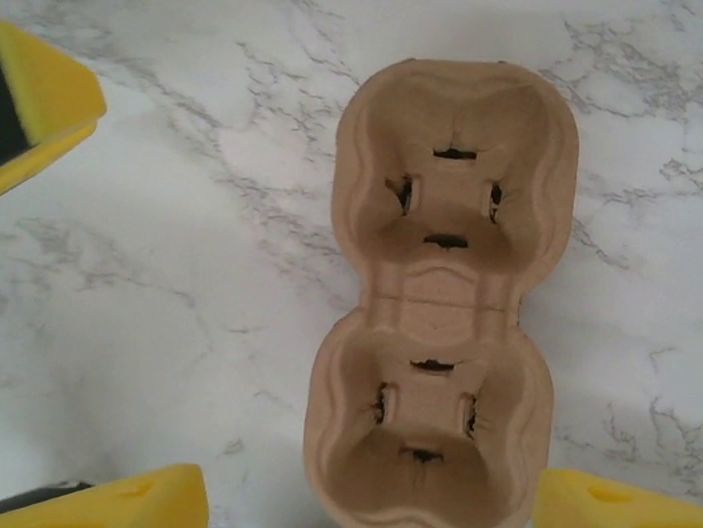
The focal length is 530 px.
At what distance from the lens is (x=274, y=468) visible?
312 millimetres

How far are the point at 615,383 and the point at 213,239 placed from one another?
0.831 feet

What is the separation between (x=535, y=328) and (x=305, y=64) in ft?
0.697

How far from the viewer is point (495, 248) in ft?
0.830

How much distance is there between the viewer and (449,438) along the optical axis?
25.9 cm

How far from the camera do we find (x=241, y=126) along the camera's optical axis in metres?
0.333

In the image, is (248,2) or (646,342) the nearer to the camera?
(646,342)

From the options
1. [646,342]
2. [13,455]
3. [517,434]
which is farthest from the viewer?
[13,455]

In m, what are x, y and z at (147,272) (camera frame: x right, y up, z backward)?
(-0.129, -0.006, -0.334)

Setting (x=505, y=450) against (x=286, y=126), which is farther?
(x=286, y=126)

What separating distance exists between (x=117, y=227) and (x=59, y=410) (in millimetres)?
122

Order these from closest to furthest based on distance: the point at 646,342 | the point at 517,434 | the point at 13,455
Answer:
the point at 517,434, the point at 646,342, the point at 13,455

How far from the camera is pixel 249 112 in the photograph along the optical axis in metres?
0.334

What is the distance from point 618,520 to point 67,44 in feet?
1.329

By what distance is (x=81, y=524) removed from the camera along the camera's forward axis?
0.231 feet

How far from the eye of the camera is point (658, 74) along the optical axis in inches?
11.88

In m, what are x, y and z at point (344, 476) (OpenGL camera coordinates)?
(-0.003, -0.097, -0.236)

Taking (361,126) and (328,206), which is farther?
(328,206)

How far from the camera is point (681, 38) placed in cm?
30.2

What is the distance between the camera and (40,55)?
0.160m

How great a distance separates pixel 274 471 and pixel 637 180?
0.896ft

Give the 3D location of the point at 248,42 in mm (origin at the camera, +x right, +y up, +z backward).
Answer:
(-65, 139, -338)

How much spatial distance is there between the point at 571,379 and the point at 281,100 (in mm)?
241
